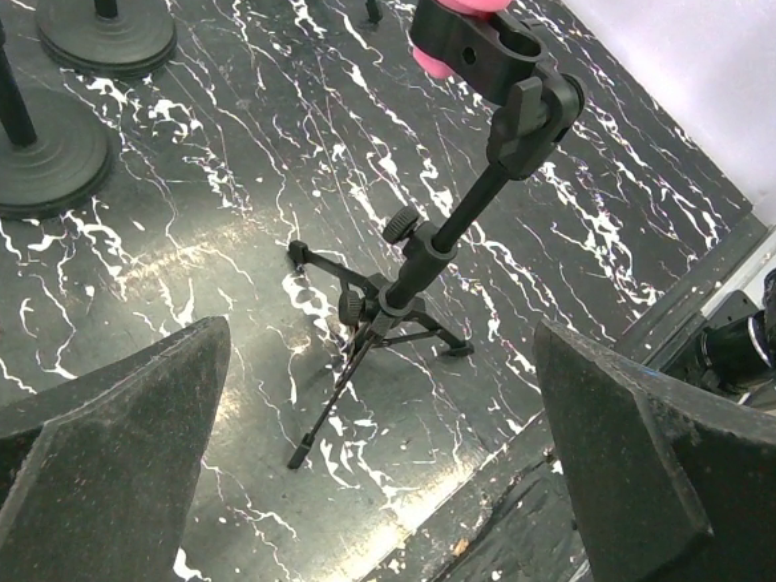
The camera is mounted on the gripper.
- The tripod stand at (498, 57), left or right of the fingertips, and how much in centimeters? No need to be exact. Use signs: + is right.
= 4
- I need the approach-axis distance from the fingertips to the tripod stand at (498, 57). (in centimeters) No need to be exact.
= 8
